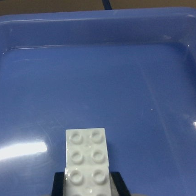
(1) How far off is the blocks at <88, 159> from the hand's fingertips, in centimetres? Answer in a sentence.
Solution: The blocks at <88, 159> lies roughly 2.0 centimetres from the fingertips.
